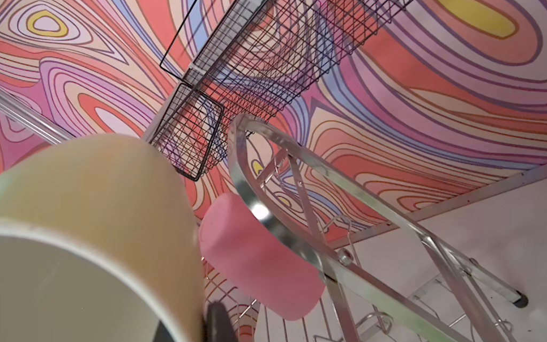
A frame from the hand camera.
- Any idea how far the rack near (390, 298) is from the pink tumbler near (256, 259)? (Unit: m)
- Around 0.101m.
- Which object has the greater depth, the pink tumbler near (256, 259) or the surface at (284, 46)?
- The surface at (284, 46).
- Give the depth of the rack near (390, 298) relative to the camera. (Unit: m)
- Around 0.278m.
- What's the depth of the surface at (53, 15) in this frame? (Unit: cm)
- Around 57.6cm.
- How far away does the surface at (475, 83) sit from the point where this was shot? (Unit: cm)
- Around 53.6cm.
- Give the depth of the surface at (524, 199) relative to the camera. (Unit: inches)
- Around 23.0in.
